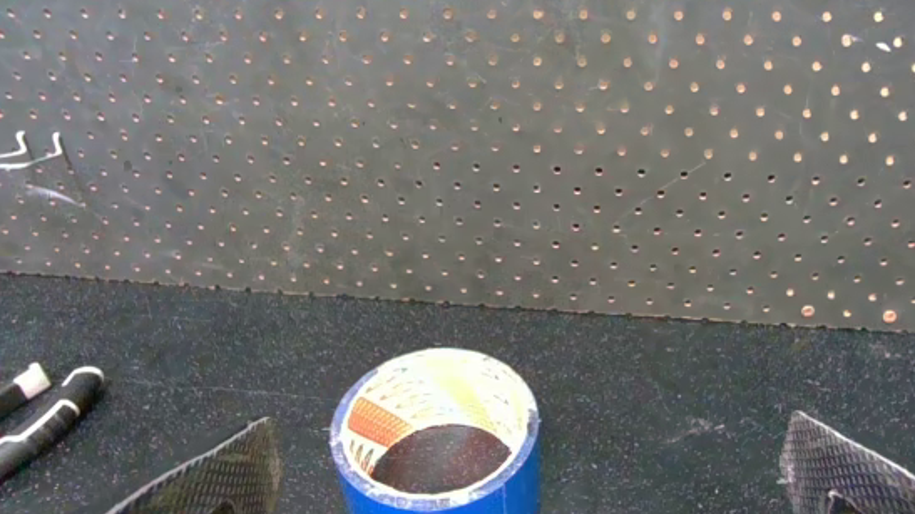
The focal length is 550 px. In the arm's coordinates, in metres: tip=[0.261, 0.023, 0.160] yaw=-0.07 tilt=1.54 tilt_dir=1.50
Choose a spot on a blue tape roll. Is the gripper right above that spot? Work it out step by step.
Blue tape roll: pixel (437, 449)
Spot straight below the gripper: below the picture
Error right in the picture: about -0.052 m
Error up in the picture: about 0.125 m
Picture right, in the arm's axes = (cos(yaw), sin(yaw)) = (cos(-0.07), sin(-0.07)) = (0.998, -0.070)
Picture up, in the arm's axes = (-sin(yaw), cos(yaw)) = (0.070, 0.998)
Move = error right * picture right + error up * picture up = -0.052 * (0.998, -0.070) + 0.125 * (0.070, 0.998) = (-0.043, 0.128) m
Goal = tip + move = (0.261, 0.023) + (-0.043, 0.128) = (0.218, 0.151) m
Length of the move = sqrt((-0.043)^2 + 0.128^2) = 0.135 m
Lined up (within 0.02 m)? 0.135 >= 0.02, so no
